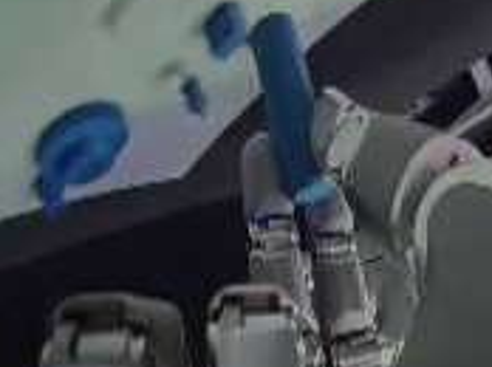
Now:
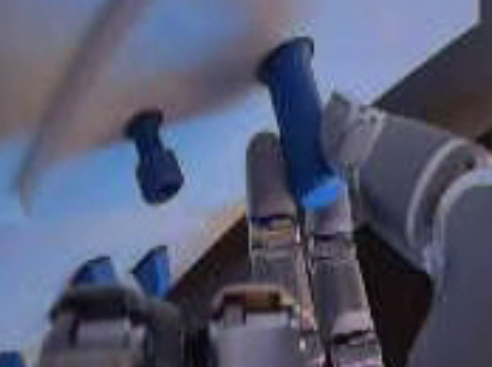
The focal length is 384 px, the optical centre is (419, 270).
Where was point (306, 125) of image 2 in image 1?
moved
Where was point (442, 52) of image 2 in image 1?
out of view
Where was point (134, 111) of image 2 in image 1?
out of view
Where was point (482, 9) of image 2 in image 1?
out of view
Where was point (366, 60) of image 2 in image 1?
out of view
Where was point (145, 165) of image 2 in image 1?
out of view
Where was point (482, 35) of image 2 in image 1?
out of view
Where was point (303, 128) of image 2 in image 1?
moved
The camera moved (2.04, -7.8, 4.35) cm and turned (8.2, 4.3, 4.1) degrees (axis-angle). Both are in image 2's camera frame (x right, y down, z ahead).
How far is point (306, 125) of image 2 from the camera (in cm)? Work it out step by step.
Same point in image 1: it moved, so can't triangulate
Depth by eye: about 11.7 cm
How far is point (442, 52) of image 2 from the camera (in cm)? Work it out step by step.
Same point in image 1: out of view, so can't triangulate
Depth by eye: about 22.3 cm
